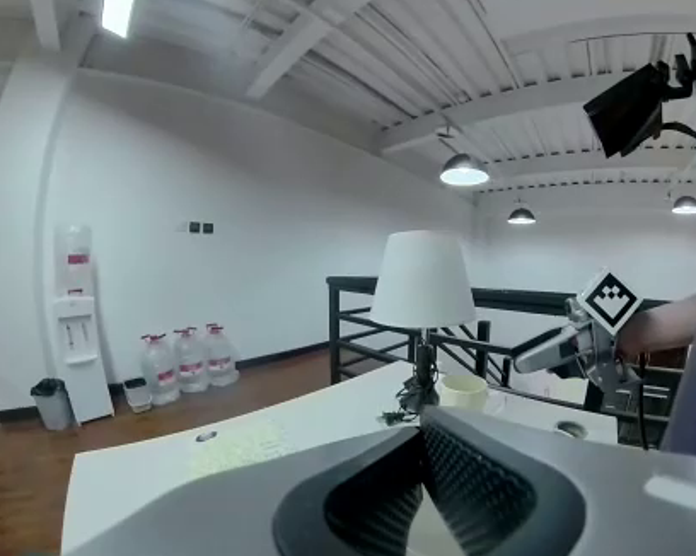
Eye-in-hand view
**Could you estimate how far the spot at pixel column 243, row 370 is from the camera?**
7.9 feet

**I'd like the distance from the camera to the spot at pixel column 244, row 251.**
7.9 feet

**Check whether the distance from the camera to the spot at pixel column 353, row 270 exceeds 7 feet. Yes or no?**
yes

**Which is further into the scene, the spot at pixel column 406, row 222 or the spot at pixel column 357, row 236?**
the spot at pixel column 406, row 222

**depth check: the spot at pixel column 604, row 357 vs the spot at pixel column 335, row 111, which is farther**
the spot at pixel column 335, row 111

